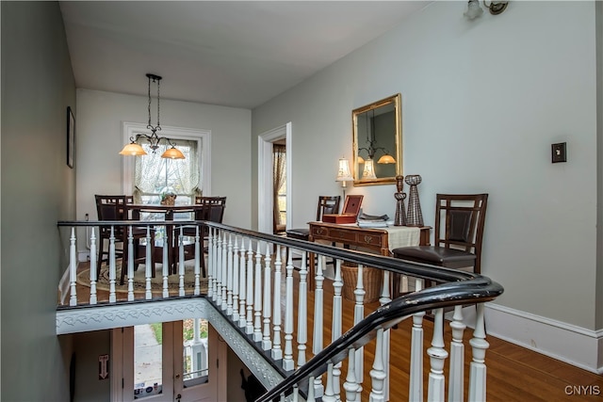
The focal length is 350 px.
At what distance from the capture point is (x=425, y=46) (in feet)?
9.95

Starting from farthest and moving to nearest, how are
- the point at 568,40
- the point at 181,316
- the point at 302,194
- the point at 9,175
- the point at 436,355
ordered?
1. the point at 302,194
2. the point at 181,316
3. the point at 568,40
4. the point at 9,175
5. the point at 436,355

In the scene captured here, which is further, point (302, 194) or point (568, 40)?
point (302, 194)

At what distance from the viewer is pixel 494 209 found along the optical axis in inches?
98.1

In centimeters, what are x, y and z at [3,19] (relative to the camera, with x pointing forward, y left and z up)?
(142, 121, 74)

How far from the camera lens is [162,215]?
549 cm

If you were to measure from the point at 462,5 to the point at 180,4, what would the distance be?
231 cm

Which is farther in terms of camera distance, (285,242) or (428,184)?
(428,184)

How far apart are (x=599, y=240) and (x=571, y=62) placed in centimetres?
105

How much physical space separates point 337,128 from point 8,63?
3.12 m

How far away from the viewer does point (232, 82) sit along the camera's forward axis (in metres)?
4.99

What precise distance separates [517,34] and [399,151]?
126 centimetres

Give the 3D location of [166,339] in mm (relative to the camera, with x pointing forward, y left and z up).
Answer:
(6273, 2431, -2490)

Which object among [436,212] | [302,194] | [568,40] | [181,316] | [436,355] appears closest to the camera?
[436,355]

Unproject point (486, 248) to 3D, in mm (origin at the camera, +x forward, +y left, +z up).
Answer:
(2551, -1353, -344)

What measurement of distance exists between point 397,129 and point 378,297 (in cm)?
159

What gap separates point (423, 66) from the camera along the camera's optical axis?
3.05m

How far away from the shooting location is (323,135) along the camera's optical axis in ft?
14.4

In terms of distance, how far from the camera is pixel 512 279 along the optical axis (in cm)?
239

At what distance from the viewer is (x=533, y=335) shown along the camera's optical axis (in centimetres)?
223

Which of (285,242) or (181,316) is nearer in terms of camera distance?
(285,242)

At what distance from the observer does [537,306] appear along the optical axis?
2230mm

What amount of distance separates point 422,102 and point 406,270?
232 cm
